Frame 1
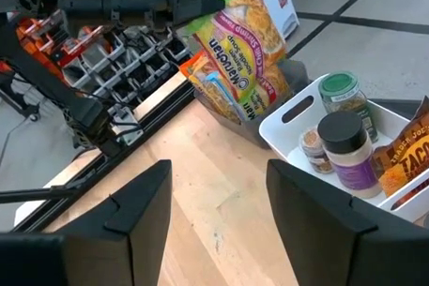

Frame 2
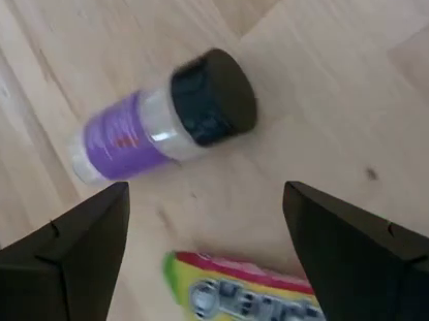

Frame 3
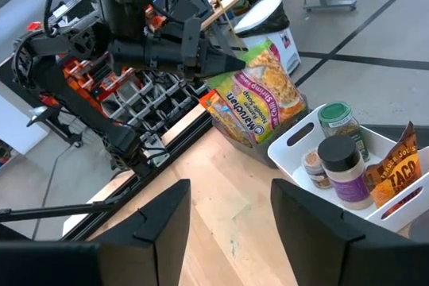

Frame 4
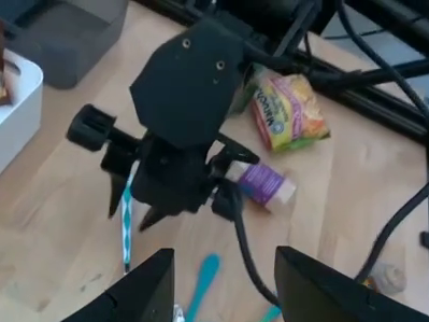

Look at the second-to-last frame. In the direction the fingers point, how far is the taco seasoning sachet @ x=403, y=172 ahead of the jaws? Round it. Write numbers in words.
sixteen centimetres
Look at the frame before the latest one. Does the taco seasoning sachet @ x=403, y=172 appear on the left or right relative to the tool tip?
right
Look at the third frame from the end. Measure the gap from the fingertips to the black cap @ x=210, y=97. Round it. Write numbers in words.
five centimetres
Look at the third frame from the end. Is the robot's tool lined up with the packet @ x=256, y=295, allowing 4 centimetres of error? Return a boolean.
false
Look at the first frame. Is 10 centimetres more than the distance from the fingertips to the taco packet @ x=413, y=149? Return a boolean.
false
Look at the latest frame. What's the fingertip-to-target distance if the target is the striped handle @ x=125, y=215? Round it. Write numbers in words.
thirty-two centimetres
